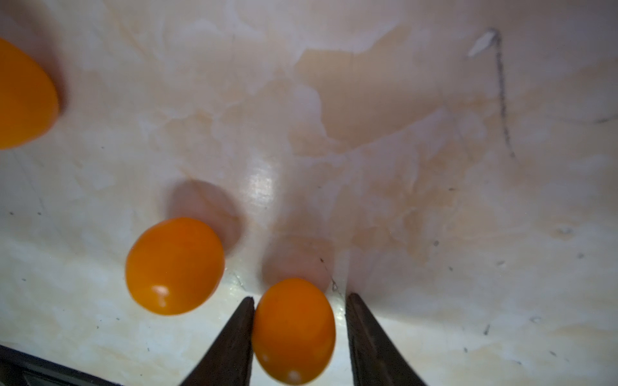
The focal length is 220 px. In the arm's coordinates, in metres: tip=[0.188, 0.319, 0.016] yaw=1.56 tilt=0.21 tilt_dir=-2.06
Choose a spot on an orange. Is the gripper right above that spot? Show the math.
Orange: pixel (174, 259)
Going straight down, the gripper lands at: (298, 307)
Offset right in the picture ≈ -0.037 m
Offset up in the picture ≈ 0.034 m
Picture right, in the arm's axes = (cos(yaw), sin(yaw)) = (cos(1.56), sin(1.56)) = (0.011, 1.000)
Picture up, in the arm's axes = (-sin(yaw), cos(yaw)) = (-1.000, 0.011)
Move = offset right * picture right + offset up * picture up = -0.037 * (0.011, 1.000) + 0.034 * (-1.000, 0.011) = (-0.034, -0.037) m
New position = tip + move = (0.188, 0.319) + (-0.034, -0.037) = (0.154, 0.282) m
Distance to move = sqrt((-0.034)^2 + (-0.037)^2) = 0.050 m
Lined up (within 0.02 m)? 0.050 >= 0.02, so no
